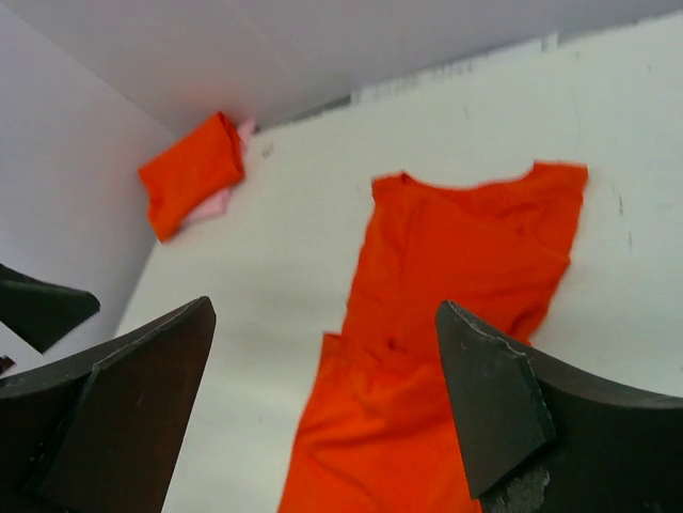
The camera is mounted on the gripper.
Input: Pixel [512, 104] is how far from the camera?
Output: 50.1 cm
Input: How far apart are pixel [653, 354] and pixel [460, 78] in real space, point to point?
Output: 42.2 cm
Input: How far is pixel [351, 47] located from pixel [512, 104]?
Output: 27.0 cm
Input: I'd like the distance from the camera to pixel [653, 354].
Output: 31.8 cm
Input: Out of pixel [546, 383] and pixel [351, 47], which is closer in?
Output: pixel [546, 383]
Input: What is the true 3D distance from pixel [546, 383] to pixel [412, 151]?
Output: 51.9 cm
